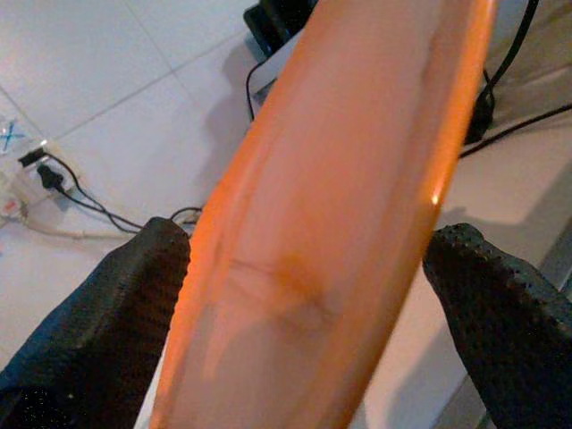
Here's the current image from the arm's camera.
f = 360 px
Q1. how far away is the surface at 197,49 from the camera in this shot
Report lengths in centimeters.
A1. 79.0 cm

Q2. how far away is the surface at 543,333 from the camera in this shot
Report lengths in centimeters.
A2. 6.1 cm

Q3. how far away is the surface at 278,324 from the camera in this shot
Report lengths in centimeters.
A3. 11.3 cm

